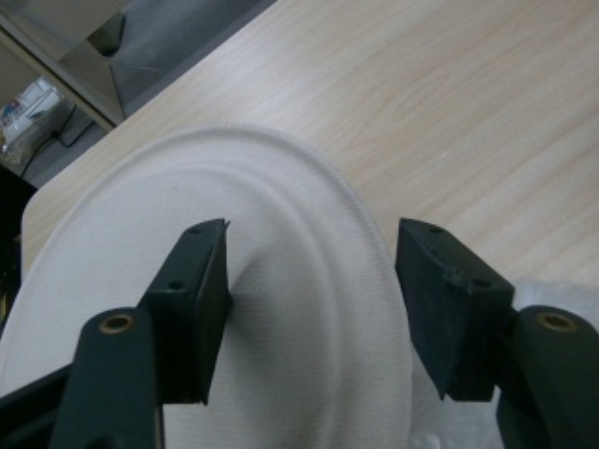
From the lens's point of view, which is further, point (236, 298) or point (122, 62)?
point (122, 62)

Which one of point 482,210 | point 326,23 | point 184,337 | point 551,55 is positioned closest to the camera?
point 184,337

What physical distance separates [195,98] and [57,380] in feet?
0.877

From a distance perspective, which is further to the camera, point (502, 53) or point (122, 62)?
point (122, 62)

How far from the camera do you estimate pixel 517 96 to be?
0.192 metres

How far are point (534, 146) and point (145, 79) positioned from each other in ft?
5.716

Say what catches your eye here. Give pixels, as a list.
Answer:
- plate (261, 188)

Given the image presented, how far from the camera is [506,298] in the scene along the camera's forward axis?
0.235 ft

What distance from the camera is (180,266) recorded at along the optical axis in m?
0.081

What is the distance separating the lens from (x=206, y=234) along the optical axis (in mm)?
96

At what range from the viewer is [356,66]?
0.244 meters

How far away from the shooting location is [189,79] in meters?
0.314

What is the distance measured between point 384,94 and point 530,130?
7.6 centimetres

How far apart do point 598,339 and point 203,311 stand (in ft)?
0.213

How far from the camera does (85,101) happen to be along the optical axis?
4.656ft

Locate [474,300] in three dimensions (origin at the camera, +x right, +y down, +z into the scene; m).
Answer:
(0.030, 0.013, 0.072)

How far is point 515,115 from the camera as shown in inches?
7.40

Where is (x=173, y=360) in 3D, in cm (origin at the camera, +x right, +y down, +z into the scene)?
(-2.4, 2.5, 7.4)
